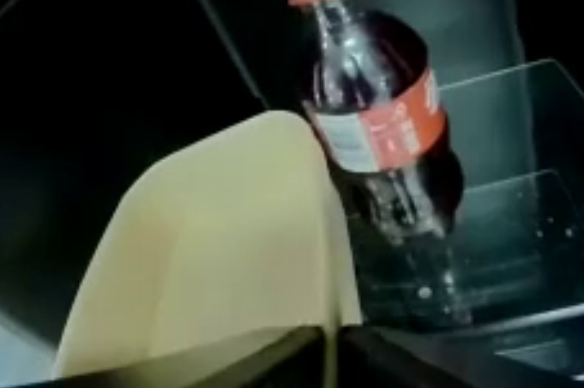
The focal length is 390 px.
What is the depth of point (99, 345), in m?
0.146
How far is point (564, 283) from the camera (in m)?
0.178
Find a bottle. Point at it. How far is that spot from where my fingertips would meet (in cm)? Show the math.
Where the fingertips would meet: pixel (306, 328), depth ≈ 10.7 cm
Bottle: pixel (371, 104), depth ≈ 16.0 cm
Ahead = object depth − fingertip depth = 16.0 − 10.7 = 5.3 cm
Right of the fingertips ≈ 2.4 cm
Down from the fingertips ≈ -7.0 cm
Straight-line distance = √(ahead² + right² + down²) = √(5.3² + 2.4² + (-7.0)²) = 9.1 cm
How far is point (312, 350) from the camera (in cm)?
9.9
